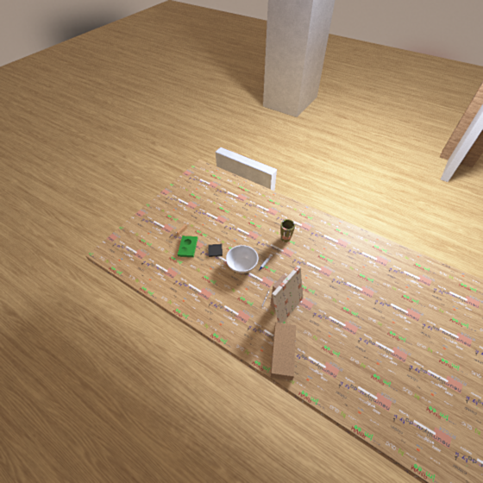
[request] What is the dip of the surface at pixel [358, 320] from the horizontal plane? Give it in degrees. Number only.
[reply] 0
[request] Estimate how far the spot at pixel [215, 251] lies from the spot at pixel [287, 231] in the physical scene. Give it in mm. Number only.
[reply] 283
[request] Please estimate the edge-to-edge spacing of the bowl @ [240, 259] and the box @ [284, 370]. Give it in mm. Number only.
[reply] 207
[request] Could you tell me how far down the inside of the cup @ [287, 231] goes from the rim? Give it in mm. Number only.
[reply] 81
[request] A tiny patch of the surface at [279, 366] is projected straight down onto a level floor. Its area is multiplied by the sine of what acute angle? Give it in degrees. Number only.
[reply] 90
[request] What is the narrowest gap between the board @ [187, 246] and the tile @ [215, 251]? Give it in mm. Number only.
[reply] 48
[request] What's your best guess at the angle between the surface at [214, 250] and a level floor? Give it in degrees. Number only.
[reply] 1
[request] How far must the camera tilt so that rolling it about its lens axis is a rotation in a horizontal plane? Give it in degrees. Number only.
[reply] 38
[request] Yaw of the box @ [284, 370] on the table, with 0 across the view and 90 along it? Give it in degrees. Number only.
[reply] 82
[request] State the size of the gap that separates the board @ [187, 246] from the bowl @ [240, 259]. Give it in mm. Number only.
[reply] 132
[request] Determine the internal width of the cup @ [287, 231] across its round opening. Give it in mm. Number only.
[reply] 46
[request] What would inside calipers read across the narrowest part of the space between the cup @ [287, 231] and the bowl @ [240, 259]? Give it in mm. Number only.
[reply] 129
